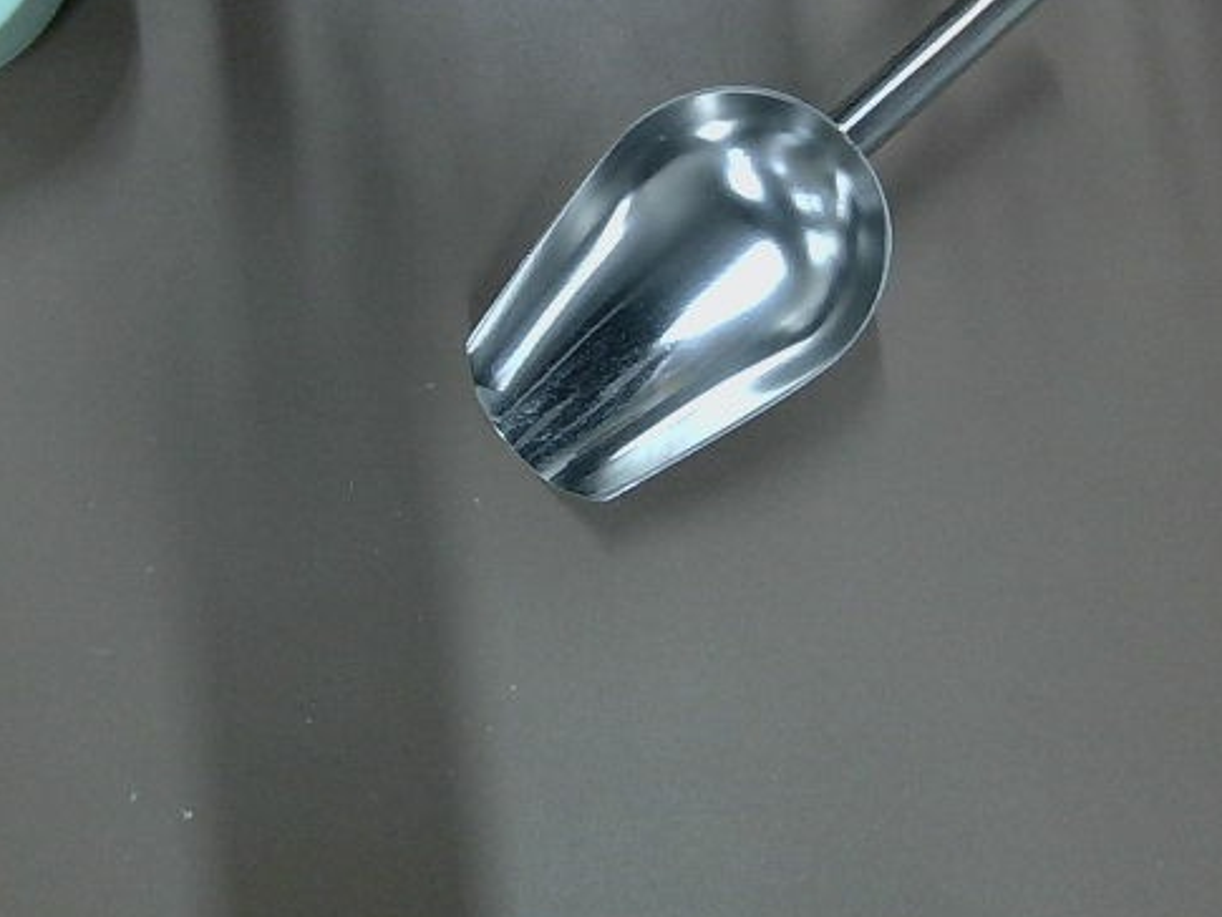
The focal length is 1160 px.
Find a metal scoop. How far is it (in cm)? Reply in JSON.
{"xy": [686, 290], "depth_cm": 37.4}
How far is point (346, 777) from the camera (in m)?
0.390
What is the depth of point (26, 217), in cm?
41.2
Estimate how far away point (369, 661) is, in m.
0.393
